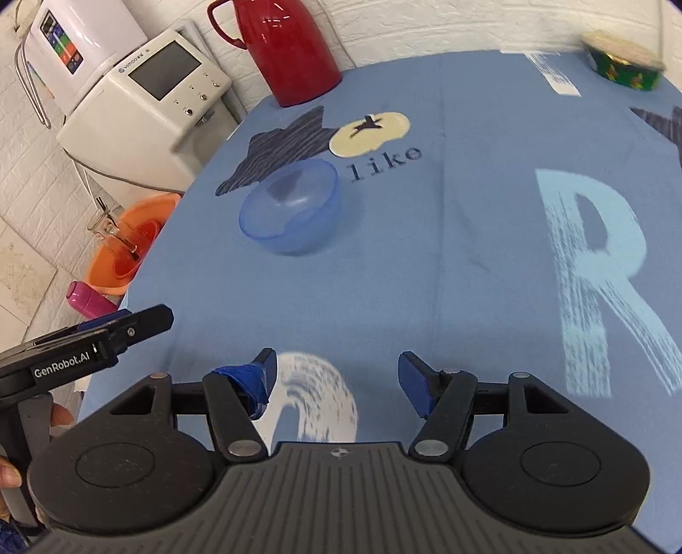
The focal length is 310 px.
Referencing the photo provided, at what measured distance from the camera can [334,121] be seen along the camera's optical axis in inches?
16.66

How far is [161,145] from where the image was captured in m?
0.54

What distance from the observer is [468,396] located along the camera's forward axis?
3.09 inches

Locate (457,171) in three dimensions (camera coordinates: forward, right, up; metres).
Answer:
(0.279, 0.112, 0.102)

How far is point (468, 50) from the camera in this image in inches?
17.48

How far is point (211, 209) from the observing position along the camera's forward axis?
0.41 m

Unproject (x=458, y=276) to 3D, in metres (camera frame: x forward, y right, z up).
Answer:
(0.222, 0.086, 0.001)

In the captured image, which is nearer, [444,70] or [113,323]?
[113,323]

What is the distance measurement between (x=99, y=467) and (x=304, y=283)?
0.779 ft

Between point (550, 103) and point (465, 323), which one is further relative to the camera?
point (550, 103)

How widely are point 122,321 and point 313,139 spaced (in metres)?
0.35

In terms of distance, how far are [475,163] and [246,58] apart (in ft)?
1.93

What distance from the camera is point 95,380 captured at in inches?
12.67

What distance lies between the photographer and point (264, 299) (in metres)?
0.28

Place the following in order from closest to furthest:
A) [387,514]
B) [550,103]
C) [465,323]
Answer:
1. [387,514]
2. [465,323]
3. [550,103]

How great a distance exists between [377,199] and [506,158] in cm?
13.8

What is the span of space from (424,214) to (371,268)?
0.07 meters

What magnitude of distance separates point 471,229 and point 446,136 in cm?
14.3

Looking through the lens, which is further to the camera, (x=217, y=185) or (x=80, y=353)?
(x=217, y=185)

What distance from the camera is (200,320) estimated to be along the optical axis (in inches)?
11.75

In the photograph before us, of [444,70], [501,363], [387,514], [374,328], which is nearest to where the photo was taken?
[387,514]

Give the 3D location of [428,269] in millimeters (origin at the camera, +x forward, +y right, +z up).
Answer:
(234, 66, 6)

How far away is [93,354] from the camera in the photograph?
12.1 cm
